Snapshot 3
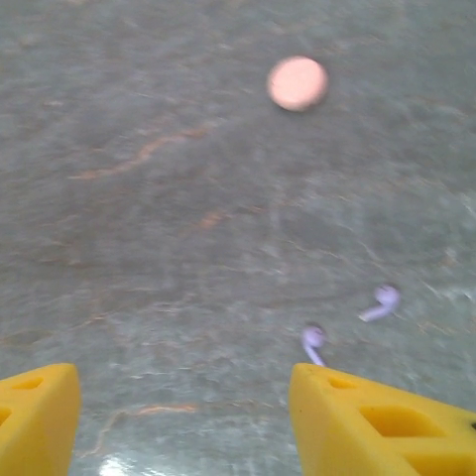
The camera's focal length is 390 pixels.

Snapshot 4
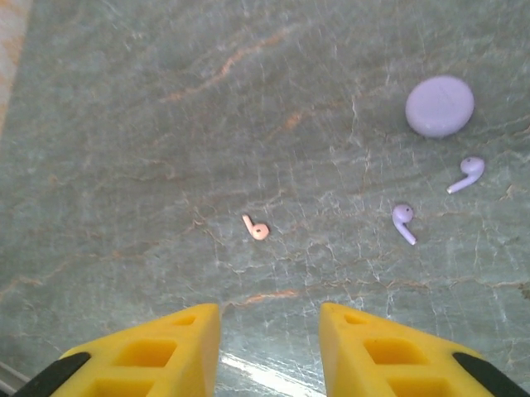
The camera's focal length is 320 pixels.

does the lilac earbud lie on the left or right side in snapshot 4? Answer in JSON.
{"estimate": "right"}
